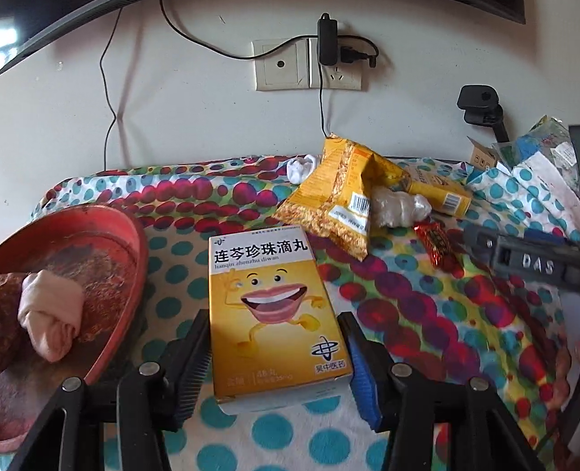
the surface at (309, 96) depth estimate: 410 millimeters
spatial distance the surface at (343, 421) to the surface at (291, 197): 243 millimeters
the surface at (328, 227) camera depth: 283 millimeters
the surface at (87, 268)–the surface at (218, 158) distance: 297 millimeters
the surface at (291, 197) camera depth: 322 millimeters
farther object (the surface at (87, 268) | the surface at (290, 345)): the surface at (87, 268)
